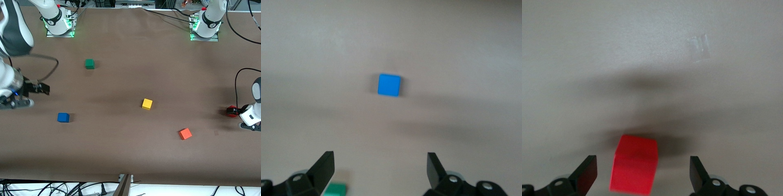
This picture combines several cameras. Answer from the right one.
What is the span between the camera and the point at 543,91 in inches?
7.84

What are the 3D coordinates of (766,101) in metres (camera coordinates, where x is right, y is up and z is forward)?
(0.151, -0.002, 0.210)

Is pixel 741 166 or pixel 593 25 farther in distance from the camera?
pixel 741 166

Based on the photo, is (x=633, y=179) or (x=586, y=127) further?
(x=586, y=127)

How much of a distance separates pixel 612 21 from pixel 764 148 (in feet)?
0.876

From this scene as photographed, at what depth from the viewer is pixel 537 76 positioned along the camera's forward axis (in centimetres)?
19.5

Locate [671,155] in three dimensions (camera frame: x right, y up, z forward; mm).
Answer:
(26, -79, 224)

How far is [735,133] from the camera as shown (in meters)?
0.219

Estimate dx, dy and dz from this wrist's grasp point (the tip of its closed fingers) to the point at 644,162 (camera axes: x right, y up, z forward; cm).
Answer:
(0.0, -0.6, 0.6)

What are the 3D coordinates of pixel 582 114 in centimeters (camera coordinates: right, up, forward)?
(-9.4, -1.9, 20.7)

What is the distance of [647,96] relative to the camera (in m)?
0.204

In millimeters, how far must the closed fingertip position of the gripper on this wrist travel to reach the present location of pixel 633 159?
13

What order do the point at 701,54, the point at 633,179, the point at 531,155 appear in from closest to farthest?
the point at 633,179 < the point at 701,54 < the point at 531,155

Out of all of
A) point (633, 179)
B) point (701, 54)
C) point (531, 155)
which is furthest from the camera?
point (531, 155)

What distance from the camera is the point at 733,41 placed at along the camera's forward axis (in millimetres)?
192

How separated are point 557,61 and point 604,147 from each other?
12.6 centimetres

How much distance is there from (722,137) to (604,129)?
0.164 meters

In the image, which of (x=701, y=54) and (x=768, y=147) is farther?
(x=768, y=147)

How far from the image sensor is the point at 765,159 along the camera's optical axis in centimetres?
23.0

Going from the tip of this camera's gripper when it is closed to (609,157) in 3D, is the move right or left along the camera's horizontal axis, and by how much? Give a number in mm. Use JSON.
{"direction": "left", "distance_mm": 52}

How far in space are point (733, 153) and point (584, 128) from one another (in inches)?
8.40

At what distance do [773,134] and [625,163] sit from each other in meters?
0.208

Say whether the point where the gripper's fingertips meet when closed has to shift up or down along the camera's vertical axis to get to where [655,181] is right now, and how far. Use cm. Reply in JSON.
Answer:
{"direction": "down", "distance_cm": 5.9}

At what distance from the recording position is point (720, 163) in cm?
22.9

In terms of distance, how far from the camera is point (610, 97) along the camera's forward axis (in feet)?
0.666

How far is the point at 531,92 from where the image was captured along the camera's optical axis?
0.653 ft

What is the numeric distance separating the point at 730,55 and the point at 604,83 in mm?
161
